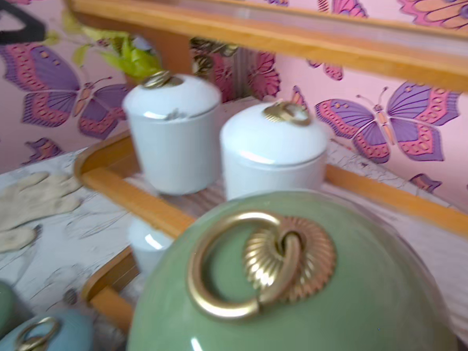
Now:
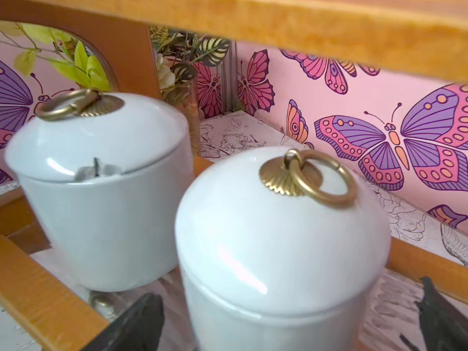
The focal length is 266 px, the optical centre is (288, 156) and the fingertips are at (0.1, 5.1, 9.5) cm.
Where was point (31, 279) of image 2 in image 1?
[128, 188]
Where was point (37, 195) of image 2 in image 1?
[140, 130]
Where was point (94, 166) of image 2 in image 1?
[175, 113]
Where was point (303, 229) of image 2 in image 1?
[285, 134]
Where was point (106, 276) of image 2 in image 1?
[175, 181]
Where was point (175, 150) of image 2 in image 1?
[214, 108]
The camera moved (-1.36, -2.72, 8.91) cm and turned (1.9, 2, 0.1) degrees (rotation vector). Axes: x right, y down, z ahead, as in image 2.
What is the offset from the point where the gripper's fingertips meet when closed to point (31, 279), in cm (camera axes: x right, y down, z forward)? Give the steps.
Same point in image 1: (128, 188)
Lens distortion: small
Corrected for the turn = (128, 188) rotated by (-1.9, -2, -0.1) degrees = (114, 198)
Disparity in x = 114 - 31 = 83 px
Pixels from centre = 114 - 288 = -174 px
Depth = (focal length · move right - pixels from centre · move ahead) / disparity = (266 · (-1.36) - (-174) · 8.91) / 83 = (-361.76 - (-1550.34)) / 83 = 1188.58 / 83 = 14.3 cm
Right of the camera ≈ -13.8 cm
Down from the camera ≈ 6.2 cm
Offset = (right, down, depth) - fingertips = (-13.8, 6.2, 14.3) - (0.1, 5.1, 9.5) = (-13.9, 1.1, 4.8) cm
If I closed now, would that point be between the fingertips? no
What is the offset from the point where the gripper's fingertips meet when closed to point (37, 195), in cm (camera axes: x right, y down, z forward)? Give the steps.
Same point in image 1: (140, 130)
Lens distortion: small
Corrected for the turn = (140, 130) rotated by (-1.9, -2, -0.1) degrees = (128, 139)
Disparity in x = 128 - 37 = 91 px
Pixels from centre = 128 - 288 = -160 px
Depth = (focal length · move right - pixels from centre · move ahead) / disparity = (266 · (-1.36) - (-160) · 8.91) / 91 = (-361.76 - (-1425.6)) / 91 = 1063.84 / 91 = 11.7 cm
Right of the camera = (x - centre x) · depth / focal length = (37 - 288) · 11.7 / 266 = -11.0 cm
Down from the camera = (y - centre y) · depth / focal length = (195 - 156) · 11.7 / 266 = 1.7 cm
Offset = (right, down, depth) - fingertips = (-11.0, 1.7, 11.7) - (0.1, 5.1, 9.5) = (-11.1, -3.4, 2.2) cm
If I closed now, would that point be between the fingertips? no
